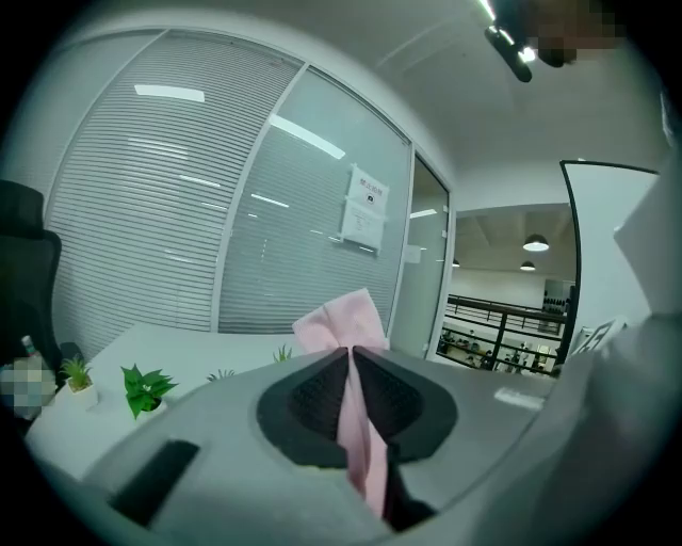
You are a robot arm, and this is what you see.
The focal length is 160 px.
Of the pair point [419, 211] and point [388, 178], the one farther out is point [419, 211].
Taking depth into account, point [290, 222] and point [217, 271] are 377 mm apart.
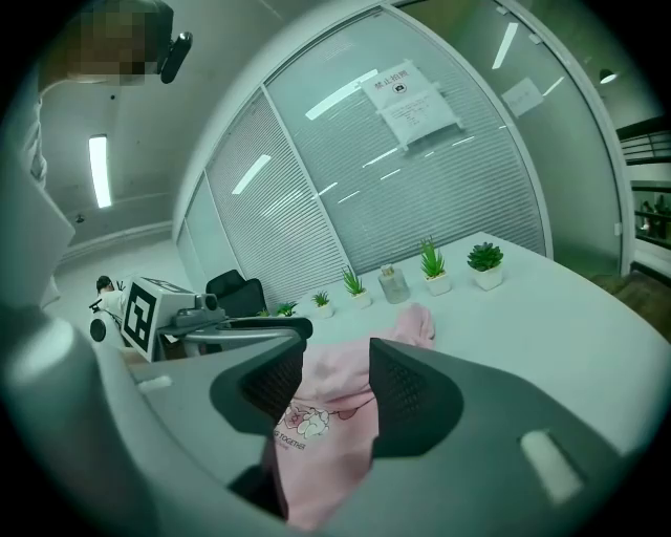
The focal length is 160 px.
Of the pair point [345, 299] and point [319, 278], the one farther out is point [319, 278].
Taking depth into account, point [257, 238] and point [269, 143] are 729 mm apart.
